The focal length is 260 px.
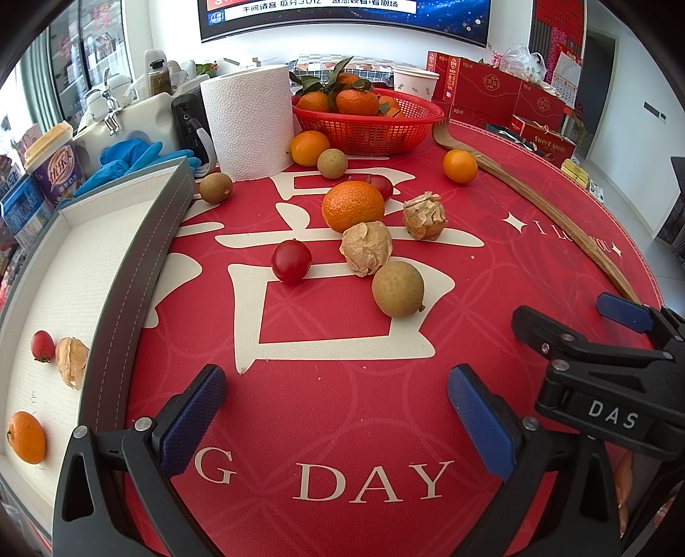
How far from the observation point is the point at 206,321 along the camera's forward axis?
0.130 m

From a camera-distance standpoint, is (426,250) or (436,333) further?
(426,250)

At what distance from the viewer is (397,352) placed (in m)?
0.120

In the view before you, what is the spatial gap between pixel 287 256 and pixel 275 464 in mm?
98

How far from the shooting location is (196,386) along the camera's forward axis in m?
0.084

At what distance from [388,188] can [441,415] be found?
0.485ft

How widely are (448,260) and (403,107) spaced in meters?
0.248

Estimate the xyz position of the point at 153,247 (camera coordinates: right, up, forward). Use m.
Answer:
(-0.119, 0.030, 0.140)

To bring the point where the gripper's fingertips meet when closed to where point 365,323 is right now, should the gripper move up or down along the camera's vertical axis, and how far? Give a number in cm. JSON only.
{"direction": "up", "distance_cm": 1.9}

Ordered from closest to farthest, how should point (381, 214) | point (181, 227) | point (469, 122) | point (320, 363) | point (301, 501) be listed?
1. point (301, 501)
2. point (320, 363)
3. point (381, 214)
4. point (181, 227)
5. point (469, 122)

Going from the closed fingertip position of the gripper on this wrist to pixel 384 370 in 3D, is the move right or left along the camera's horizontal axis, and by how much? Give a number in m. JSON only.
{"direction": "right", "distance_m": 0.022}

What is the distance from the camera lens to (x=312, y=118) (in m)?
0.192

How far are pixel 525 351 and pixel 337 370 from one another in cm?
10.5

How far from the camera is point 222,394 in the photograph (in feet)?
0.335

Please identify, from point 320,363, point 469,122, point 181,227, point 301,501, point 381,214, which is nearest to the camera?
point 301,501

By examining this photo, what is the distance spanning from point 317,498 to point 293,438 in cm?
2.9

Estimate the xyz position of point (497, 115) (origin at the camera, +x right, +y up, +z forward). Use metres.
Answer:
(0.868, 0.953, 0.979)

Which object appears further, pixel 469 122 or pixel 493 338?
pixel 469 122

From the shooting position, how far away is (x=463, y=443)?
0.303 ft

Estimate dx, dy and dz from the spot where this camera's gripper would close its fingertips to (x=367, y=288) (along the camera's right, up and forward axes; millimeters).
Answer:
(17, 37, 11)

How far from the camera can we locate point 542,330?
97 mm

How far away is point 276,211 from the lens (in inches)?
7.20

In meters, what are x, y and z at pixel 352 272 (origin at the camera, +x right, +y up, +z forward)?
(0.009, 0.012, 0.148)

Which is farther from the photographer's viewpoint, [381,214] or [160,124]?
[160,124]

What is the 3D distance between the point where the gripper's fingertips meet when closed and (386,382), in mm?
30

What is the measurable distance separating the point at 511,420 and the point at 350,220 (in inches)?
4.86

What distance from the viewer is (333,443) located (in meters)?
0.096
